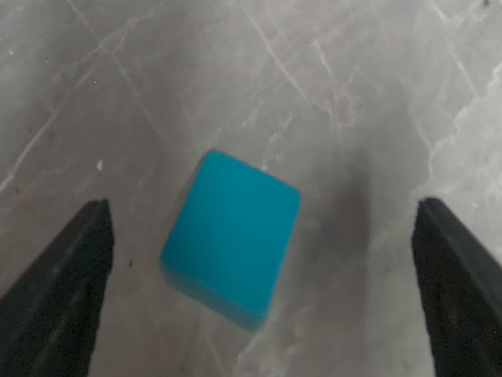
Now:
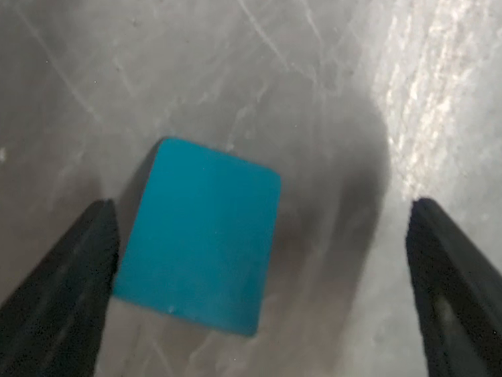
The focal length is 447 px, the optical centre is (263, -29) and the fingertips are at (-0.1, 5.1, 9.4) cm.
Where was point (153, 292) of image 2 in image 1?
[192, 282]
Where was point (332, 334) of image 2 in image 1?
[362, 353]
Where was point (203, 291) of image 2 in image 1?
[229, 285]
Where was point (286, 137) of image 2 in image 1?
[310, 162]
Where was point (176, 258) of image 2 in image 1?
[212, 249]
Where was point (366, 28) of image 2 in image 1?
[371, 68]
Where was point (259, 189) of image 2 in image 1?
[283, 202]
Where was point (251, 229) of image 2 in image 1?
[274, 237]
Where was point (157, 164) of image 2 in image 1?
[201, 174]
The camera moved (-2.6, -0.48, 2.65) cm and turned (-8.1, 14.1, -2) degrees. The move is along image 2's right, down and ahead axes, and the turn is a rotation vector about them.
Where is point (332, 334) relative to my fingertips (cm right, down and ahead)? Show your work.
In image 1: (362, 353)
Lens distortion: small
Without the rotation = (362, 353) rotated by (8.1, -14.1, 2) degrees = (235, 250)
Shift in x = 235 - 332 = -97 px
Pixels from centre = 235 - 263 = -28 px
Depth = (focal length * move right - pixels from centre * move ahead) / shift = (447 * (-2.6) - (-28) * 2.65) / (-97) = (-1162.2 - (-74.2)) / (-97) = -1088 / (-97) = 11.2 cm
Right of the camera: about 1.7 cm
Down from the camera: about 8.5 cm
From the fingertips = (right, down, depth) - fingertips = (1.7, 8.5, 11.2) - (-0.1, 5.1, 9.4) = (1.8, 3.4, 1.8) cm
Would the fingertips close on that exact spot? no
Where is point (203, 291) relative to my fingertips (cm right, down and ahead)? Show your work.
In image 1: (229, 285)
Lens distortion: small
Without the rotation = (229, 285) rotated by (8.1, -14.1, 2) degrees = (112, 208)
Shift in x = 112 - 203 = -91 px
Pixels from centre = 112 - 263 = -151 px
Depth = (focal length * move right - pixels from centre * move ahead) / shift = (447 * (-2.6) - (-151) * 2.65) / (-91) = (-1162.2 - (-400.15)) / (-91) = -762.05 / (-91) = 8.4 cm
Right of the camera: about -1.1 cm
Down from the camera: about 5.6 cm
From the fingertips = (right, down, depth) - fingertips = (-1.1, 5.6, 8.4) - (-0.1, 5.1, 9.4) = (-1.0, 0.5, -1.0) cm
Would the fingertips close on that exact spot? yes
